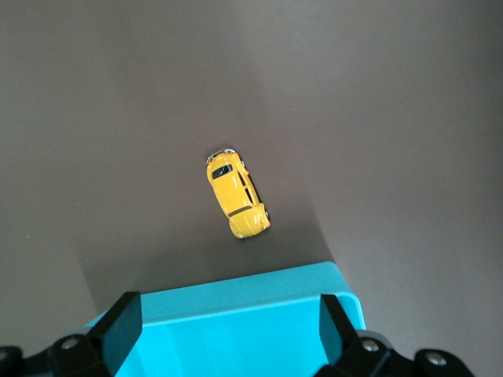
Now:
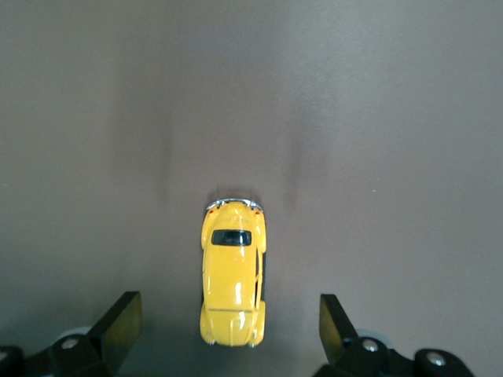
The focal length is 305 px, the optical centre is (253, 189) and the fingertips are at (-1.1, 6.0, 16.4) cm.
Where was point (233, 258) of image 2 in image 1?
[226, 181]
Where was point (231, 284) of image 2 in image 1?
[232, 195]
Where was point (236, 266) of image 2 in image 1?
[229, 184]
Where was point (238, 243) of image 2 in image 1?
[225, 172]
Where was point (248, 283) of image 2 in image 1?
[241, 190]
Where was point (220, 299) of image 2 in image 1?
[230, 206]
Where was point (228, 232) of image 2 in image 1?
[219, 169]
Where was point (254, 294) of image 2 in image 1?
[247, 196]
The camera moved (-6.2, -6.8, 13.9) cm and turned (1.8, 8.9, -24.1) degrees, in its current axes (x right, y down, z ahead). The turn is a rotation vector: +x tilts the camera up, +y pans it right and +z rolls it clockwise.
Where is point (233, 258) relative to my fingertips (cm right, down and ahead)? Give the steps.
In image 1: (226, 181)
Lens distortion: small
With the camera's turn undone = (226, 181) rotated by (-1.8, -8.9, 24.1) degrees = (182, 170)
Shift in y = 170 − 258 = -88 px
Pixels from centre = 170 − 189 = -19 px
Depth = (focal length × move down − pixels from centre × move ahead) / shift = (305 × (-6.8) − (-19) × 13.9) / (-88) = (-2074 − (-264.1)) / (-88) = -1809.9 / (-88) = 20.6 cm
Right of the camera = (x − centre x) × depth / focal length = (233 − 253) × 20.6 / 305 = -1.4 cm
Down from the camera = (y − centre y) × depth / focal length = (258 − 189) × 20.6 / 305 = 4.7 cm
Offset = (right, down, depth) − fingertips = (-1.4, 4.7, 20.6) − (-1.1, 6.0, 16.4) = (-0.3, -1.3, 4.2) cm
Is that point where the fingertips would close? no
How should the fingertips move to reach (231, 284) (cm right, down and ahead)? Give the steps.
In image 1: (232, 195)
Lens distortion: small
With the camera's turn undone = (232, 195) rotated by (-1.8, -8.9, 24.1) degrees = (182, 185)
Shift in y = 185 − 284 = -99 px
Pixels from centre = 185 − 189 = -4 px
Depth = (focal length × move down − pixels from centre × move ahead) / shift = (305 × (-6.8) − (-4) × 13.9) / (-99) = (-2074 − (-55.6)) / (-99) = -2018.4 / (-99) = 20.4 cm
Right of the camera = (x − centre x) × depth / focal length = (231 − 253) × 20.4 / 305 = -1.5 cm
Down from the camera = (y − centre y) × depth / focal length = (284 − 189) × 20.4 / 305 = 6.4 cm
Offset = (right, down, depth) − fingertips = (-1.5, 6.4, 20.4) − (-1.1, 6.0, 16.4) = (-0.4, 0.4, 4.0) cm
Is that point where the fingertips would close? no
